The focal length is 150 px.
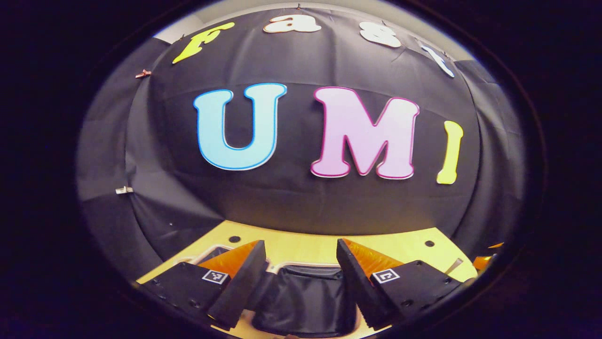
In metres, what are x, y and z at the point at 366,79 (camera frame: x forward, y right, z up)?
(0.365, 0.213, 0.336)

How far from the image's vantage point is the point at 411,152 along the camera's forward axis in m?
0.397

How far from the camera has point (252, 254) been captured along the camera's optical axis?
105mm

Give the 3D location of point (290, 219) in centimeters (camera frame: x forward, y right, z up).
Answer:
(57.1, -4.0, -21.6)

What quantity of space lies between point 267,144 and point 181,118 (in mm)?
428

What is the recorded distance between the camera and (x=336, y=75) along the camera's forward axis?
374mm

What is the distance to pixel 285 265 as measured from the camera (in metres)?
0.351

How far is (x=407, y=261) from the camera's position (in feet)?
1.190

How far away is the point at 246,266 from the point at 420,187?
59.2 centimetres

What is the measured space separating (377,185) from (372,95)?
0.335 meters

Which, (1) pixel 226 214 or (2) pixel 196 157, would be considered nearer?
(2) pixel 196 157

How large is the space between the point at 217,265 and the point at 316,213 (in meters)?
0.485

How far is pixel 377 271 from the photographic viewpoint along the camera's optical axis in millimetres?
67

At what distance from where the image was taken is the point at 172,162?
0.512 metres

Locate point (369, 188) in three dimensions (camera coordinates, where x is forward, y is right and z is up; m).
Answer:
(0.466, 0.233, -0.064)

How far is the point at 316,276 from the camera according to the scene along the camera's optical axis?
33.6 cm

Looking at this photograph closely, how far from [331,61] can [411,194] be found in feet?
1.970

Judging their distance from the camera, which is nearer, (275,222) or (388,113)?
(388,113)

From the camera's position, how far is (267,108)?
0.413m

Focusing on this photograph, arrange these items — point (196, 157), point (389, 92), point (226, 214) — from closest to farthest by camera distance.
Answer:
1. point (389, 92)
2. point (196, 157)
3. point (226, 214)

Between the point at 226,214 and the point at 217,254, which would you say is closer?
the point at 217,254

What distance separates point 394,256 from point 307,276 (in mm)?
351

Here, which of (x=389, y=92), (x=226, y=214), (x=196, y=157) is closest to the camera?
(x=389, y=92)
